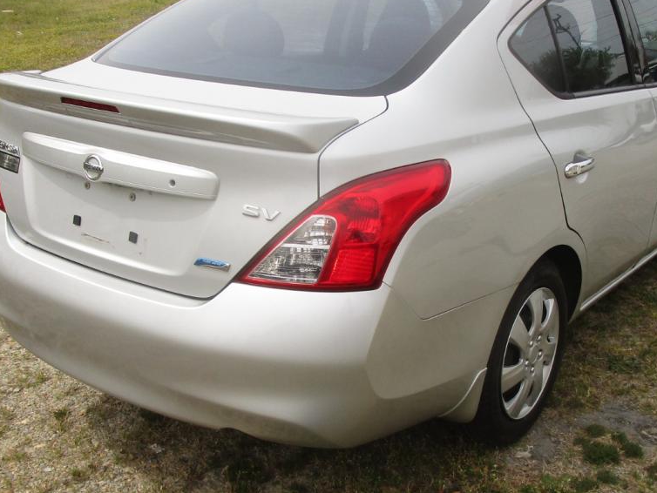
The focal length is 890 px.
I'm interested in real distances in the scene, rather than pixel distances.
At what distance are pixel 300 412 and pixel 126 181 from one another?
0.80 meters

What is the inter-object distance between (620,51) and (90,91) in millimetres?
2157

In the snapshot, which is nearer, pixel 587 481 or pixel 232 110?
pixel 232 110

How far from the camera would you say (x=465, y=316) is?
2.55 metres

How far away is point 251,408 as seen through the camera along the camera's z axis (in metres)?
2.31

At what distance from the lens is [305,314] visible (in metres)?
2.22

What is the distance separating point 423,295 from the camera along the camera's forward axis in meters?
2.37

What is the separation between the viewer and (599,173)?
3196mm

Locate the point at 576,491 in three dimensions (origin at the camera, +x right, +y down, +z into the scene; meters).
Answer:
(0.80, 0.79, 2.81)

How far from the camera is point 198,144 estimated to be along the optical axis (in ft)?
7.68

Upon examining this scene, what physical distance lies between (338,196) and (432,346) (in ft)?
1.72

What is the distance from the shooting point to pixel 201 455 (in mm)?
3055

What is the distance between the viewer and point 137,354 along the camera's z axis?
244 cm

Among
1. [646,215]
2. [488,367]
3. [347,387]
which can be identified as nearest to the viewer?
[347,387]

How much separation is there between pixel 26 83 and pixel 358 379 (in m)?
1.42

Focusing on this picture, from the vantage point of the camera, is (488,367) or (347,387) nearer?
(347,387)

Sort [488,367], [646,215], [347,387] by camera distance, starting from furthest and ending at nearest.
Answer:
[646,215] → [488,367] → [347,387]

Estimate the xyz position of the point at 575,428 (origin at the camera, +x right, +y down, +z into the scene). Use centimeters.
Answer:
(90, 67, 321)

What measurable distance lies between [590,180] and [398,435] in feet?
3.71

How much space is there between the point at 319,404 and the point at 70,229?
0.94m

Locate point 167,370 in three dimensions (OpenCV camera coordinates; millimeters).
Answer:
(-433, 335, 2388)

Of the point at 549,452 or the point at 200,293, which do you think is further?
the point at 549,452

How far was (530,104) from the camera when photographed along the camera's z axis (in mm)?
2914
